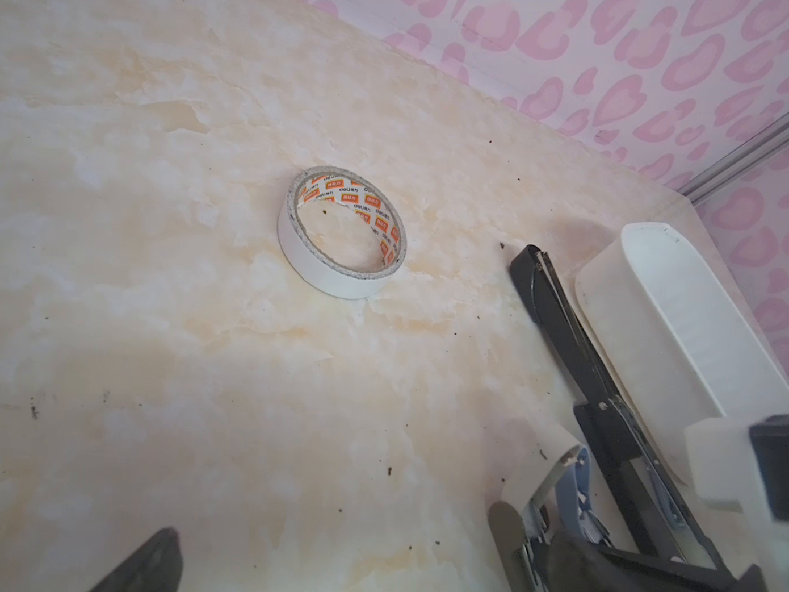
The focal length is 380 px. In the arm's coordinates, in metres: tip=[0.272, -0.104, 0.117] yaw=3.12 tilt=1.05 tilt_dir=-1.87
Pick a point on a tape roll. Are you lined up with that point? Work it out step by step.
Tape roll: at (324, 183)
Going straight down, the gripper lands at: (256, 560)
Gap right in the picture ≈ 0.017 m
Gap up in the picture ≈ 0.227 m
Picture right, in the arm's axes = (cos(yaw), sin(yaw)) = (cos(3.12), sin(3.12)) = (-1.000, 0.022)
Picture up, in the arm's axes = (-sin(yaw), cos(yaw)) = (-0.022, -1.000)
Move = gap right * picture right + gap up * picture up = 0.017 * (-1.000, 0.022) + 0.227 * (-0.022, -1.000) = (-0.022, -0.227) m
New position = tip + move = (0.272, -0.104) + (-0.022, -0.227) = (0.250, -0.331) m
Length of the move = sqrt((-0.022)^2 + (-0.227)^2) = 0.228 m
Lined up (within 0.02 m)? 0.228 >= 0.02, so no
